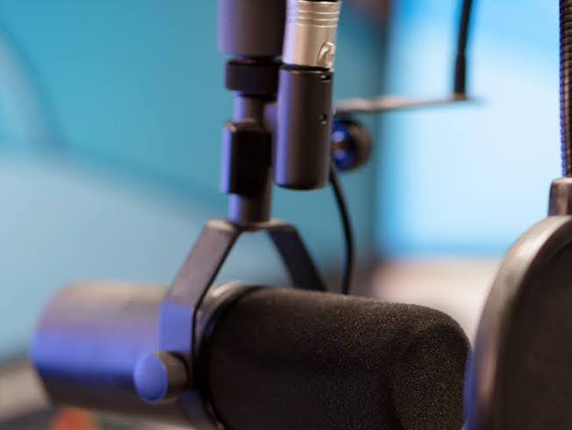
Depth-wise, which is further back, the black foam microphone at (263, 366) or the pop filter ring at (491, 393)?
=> The black foam microphone is more distant.
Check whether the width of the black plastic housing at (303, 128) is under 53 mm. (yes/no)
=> Yes
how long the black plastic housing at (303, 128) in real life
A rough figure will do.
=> I make the black plastic housing at (303, 128) about 52 mm.
